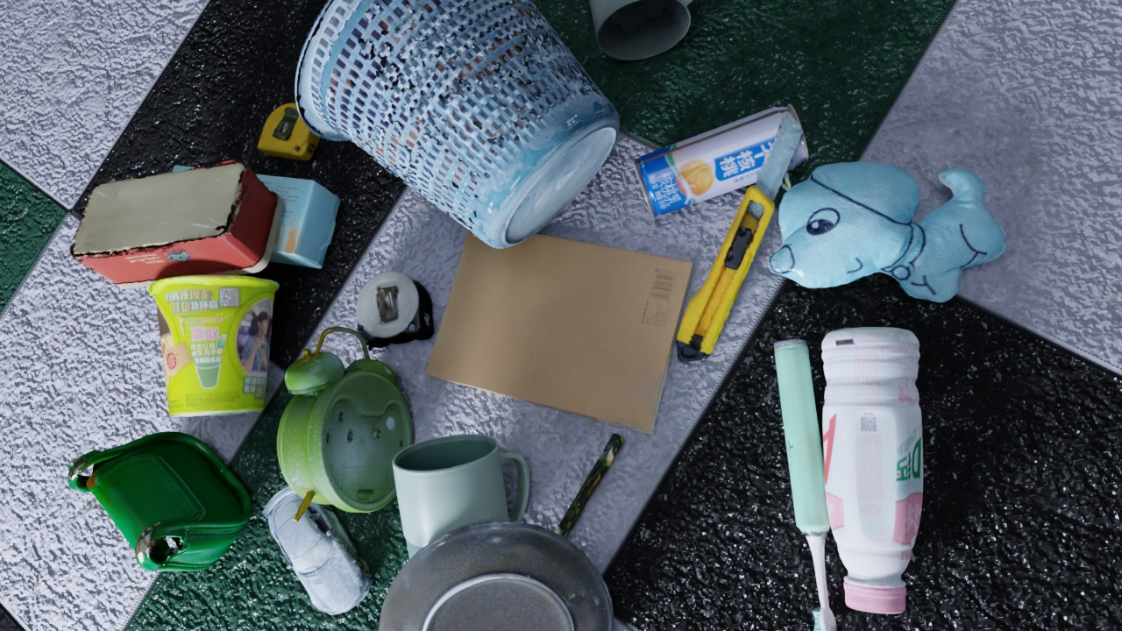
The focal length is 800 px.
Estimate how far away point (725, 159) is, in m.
0.64
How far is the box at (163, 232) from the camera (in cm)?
72.1
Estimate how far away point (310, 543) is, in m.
0.68
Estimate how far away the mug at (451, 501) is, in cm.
64.3
